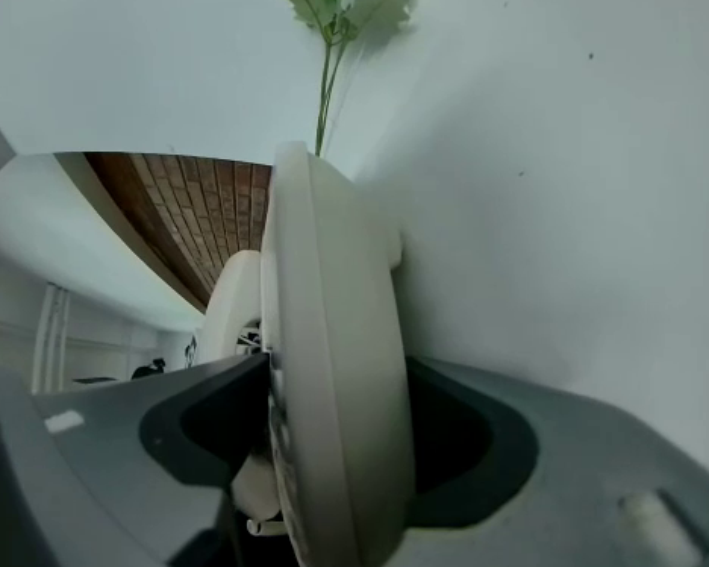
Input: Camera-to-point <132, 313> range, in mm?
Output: 1700 mm.
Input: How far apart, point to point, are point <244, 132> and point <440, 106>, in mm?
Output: 361 mm.
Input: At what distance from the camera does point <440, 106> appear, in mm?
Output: 76 mm.
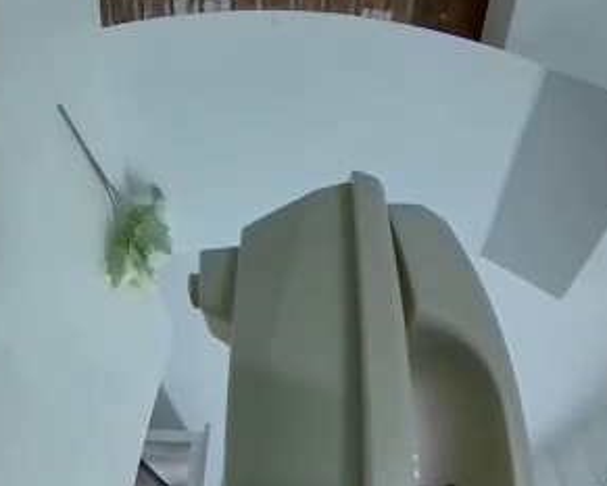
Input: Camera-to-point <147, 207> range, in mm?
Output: 496 mm.
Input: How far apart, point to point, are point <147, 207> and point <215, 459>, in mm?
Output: 1016 mm.
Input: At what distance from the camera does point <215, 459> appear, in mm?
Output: 987 mm.
